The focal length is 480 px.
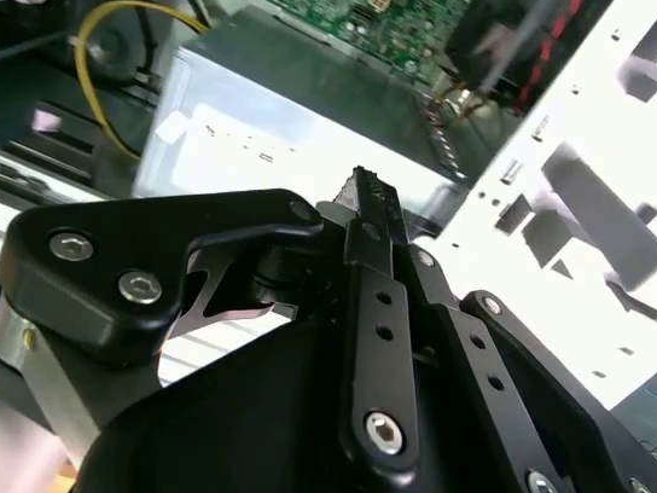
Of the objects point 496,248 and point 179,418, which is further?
point 496,248

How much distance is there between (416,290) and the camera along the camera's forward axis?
0.378 feet

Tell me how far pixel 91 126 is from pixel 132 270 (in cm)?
17.1

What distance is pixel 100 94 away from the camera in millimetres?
332

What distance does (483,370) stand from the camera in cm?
8.8

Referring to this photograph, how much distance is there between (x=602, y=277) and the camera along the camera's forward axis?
0.43 meters

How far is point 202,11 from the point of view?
0.30 meters

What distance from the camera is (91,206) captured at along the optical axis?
0.09 m

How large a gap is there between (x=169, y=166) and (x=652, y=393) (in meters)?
1.98

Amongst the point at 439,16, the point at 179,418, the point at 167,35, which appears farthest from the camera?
the point at 167,35

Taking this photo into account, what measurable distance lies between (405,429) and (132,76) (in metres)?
0.35

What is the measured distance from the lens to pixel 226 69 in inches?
7.73

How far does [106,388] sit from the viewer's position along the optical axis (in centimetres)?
7.2

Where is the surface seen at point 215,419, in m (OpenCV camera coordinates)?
(-0.015, 0.023, 0.065)

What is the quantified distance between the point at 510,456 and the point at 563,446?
1.23 inches

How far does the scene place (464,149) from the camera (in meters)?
0.26

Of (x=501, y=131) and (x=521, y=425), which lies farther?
(x=501, y=131)

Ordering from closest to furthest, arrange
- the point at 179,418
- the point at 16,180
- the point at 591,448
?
the point at 179,418
the point at 591,448
the point at 16,180

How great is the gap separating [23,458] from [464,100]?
44.4 centimetres

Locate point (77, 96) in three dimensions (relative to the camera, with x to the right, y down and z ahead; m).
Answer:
(-0.168, -0.101, 0.316)

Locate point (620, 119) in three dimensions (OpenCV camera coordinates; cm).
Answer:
(21.8, -9.5, 34.9)

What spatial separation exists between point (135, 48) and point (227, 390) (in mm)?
337

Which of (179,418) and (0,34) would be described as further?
(0,34)
